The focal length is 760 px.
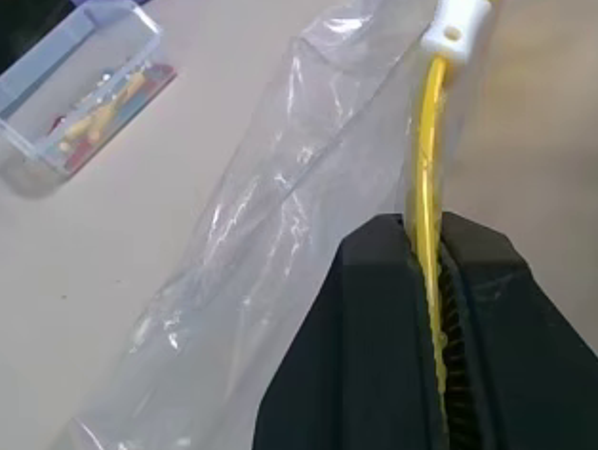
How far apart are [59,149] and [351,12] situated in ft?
0.682

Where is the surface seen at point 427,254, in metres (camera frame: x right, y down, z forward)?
(0.014, 0.003, 0.082)

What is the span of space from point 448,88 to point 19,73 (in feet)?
1.361

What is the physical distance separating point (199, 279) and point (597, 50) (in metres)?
0.133

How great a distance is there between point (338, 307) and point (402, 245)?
0.042ft

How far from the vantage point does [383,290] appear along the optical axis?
0.075 meters

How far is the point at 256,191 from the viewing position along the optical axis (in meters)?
0.246

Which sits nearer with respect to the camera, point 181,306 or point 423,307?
point 423,307

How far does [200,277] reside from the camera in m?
0.228

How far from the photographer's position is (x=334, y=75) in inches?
10.35

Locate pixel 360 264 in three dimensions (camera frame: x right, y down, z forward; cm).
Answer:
(0.7, 0.4, 8.0)

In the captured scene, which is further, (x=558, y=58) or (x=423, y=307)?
(x=558, y=58)

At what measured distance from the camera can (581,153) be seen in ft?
0.600

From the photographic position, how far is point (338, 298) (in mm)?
77

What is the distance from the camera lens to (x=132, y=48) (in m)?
0.462

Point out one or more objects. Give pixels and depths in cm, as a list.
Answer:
- yellow seal strip [427, 145]: 9.1 cm

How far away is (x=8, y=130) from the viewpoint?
434 millimetres
